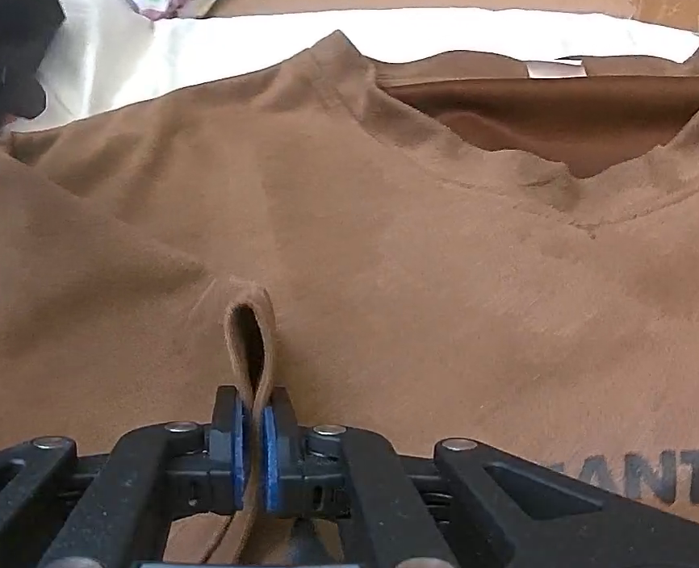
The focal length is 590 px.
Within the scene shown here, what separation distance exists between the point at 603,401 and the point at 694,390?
3.1 cm

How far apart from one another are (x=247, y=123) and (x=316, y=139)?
0.04 meters

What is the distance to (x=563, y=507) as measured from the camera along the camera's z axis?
7.8cm

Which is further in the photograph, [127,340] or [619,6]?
[619,6]

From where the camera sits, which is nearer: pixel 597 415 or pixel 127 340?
pixel 597 415

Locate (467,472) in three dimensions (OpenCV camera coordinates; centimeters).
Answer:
(1.8, 2.7, 8.4)

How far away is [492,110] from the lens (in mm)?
226

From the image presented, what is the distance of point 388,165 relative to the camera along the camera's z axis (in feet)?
0.74

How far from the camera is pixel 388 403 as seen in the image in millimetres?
179

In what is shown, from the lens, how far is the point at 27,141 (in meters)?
0.26

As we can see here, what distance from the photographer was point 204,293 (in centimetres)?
20.4

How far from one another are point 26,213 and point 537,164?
0.20m

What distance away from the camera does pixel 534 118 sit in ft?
0.72

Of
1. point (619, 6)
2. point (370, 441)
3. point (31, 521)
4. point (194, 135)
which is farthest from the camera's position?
point (619, 6)

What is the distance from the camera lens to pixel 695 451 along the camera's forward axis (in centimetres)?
15.0

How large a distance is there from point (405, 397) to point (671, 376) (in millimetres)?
84

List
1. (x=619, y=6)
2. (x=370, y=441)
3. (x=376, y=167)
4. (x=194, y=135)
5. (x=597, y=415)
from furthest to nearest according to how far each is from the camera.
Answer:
(x=619, y=6)
(x=194, y=135)
(x=376, y=167)
(x=597, y=415)
(x=370, y=441)

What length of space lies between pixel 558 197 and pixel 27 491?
18.6cm

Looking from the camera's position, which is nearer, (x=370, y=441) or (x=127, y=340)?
(x=370, y=441)

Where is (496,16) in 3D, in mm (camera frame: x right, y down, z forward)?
(79, -133, 279)

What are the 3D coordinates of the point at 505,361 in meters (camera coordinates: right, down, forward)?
(0.048, 0.023, 0.178)

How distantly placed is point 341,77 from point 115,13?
15.1 cm

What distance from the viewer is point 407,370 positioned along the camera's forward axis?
0.18m
